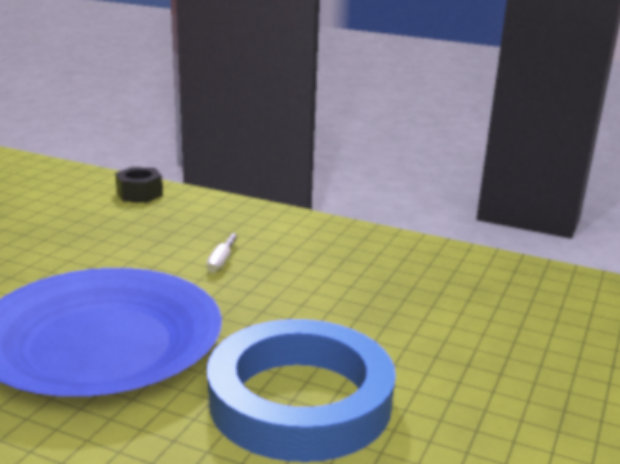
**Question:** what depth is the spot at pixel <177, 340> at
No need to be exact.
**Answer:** ~21 in

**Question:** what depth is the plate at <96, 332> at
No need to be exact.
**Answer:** ~21 in

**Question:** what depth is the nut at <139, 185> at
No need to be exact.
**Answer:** ~29 in

